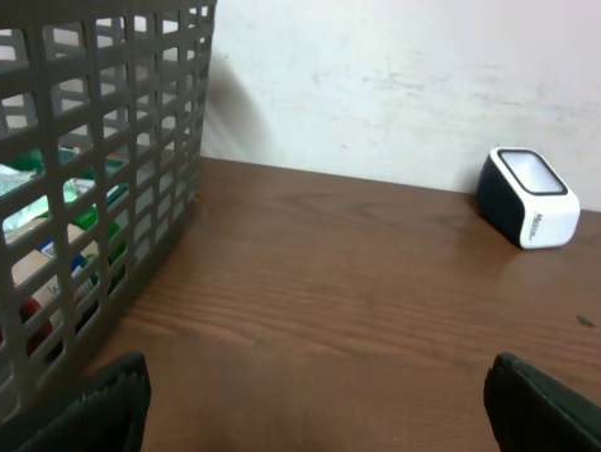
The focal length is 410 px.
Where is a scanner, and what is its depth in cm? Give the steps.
Location: (526, 198)
Edge pixels: (486, 160), (567, 242)
Apparent size = √((567 − 486)² + (242 − 160)²) = 115 px
Actual size ≈ 14.0 cm
Distance = focal length × actual size ÷ apparent size = 410 × 14.0 ÷ 115 = 49.9 cm
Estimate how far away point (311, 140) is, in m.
0.591
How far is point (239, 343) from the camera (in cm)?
31.7
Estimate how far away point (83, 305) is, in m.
0.252
